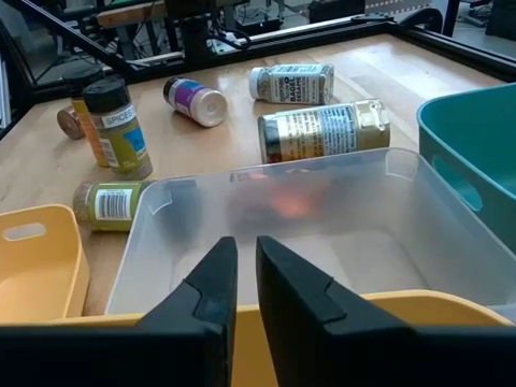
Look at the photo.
Before grasping, in my camera's picture, do I need to go up or down to point straight at the black lid at (105, 95)?
=> Up.
how far till the fingertips are even with the large yellow bin at (0, 274)
=> 16.5 cm.
How much more forward travel do the fingers need to be level with the black lid at (105, 95)?
=> 27.4 cm.
What left-right and up-down translation of the end effector aligns it with the large yellow bin at (0, 274), leaving depth alone?
=> 19.5 cm to the left and 11.8 cm down.
how much do we shift the wrist sideways to center the fingers on the black lid at (105, 95)
=> 11.8 cm to the left.
